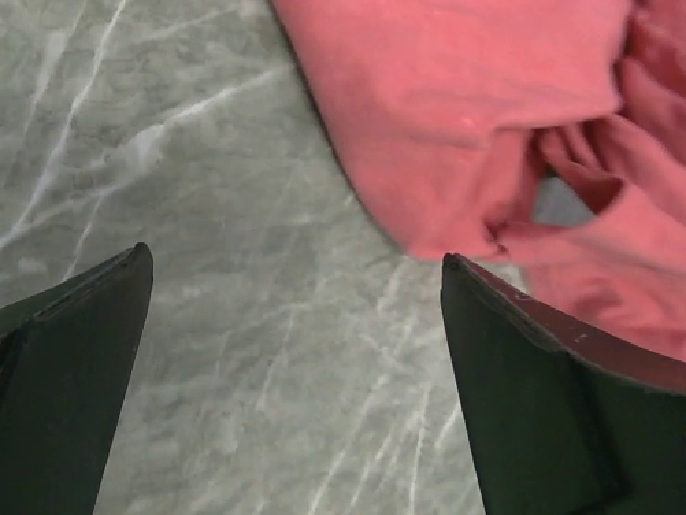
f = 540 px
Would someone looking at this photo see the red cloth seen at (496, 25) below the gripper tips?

no

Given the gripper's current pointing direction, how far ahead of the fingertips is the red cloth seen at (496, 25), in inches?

5.8

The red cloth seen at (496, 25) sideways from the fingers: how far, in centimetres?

right 9.1

